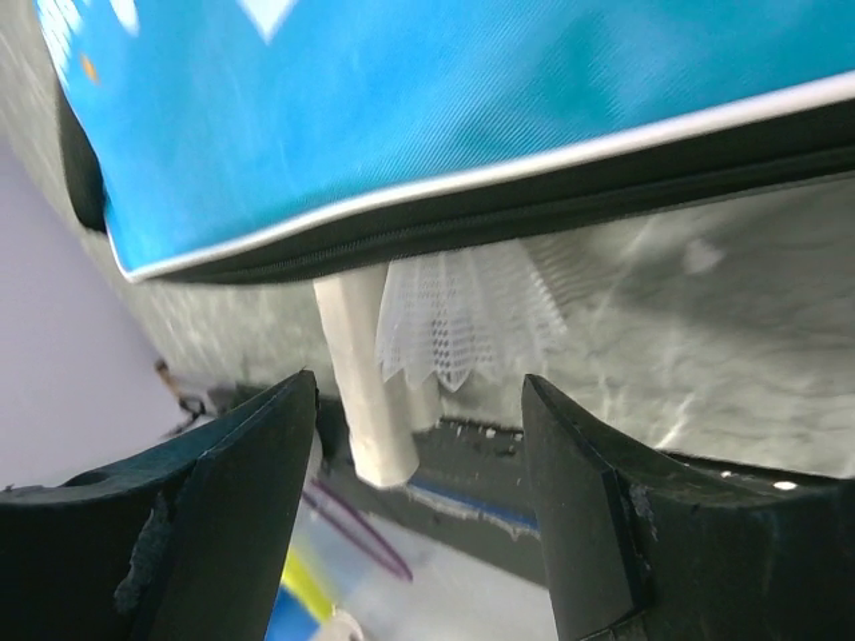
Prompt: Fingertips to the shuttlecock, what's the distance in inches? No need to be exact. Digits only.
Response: 1

